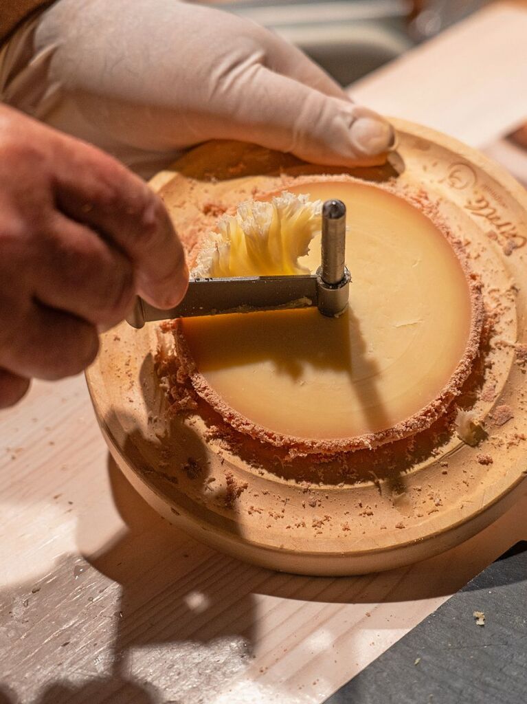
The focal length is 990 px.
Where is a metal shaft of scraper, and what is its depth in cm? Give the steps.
Pixel: (333, 260)
Edges: (332, 317), (333, 200)
Apparent size = √((333 - 332)² + (317 - 200)²) = 117 px
Physical size ≈ 4.0 cm
Distance = focal length · physical size / apparent size = 990 · 4.0 / 117 = 33.8 cm
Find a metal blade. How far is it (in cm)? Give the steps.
Pixel: (233, 298)
Edges: (126, 317), (317, 285)
Apparent size = √((317 - 126)² + (317 - 285)²) = 194 px
Physical size ≈ 6.8 cm
Distance = focal length · physical size / apparent size = 990 · 6.8 / 194 = 34.7 cm
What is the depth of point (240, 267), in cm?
36.1
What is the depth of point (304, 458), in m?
0.343
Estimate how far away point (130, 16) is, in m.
0.415
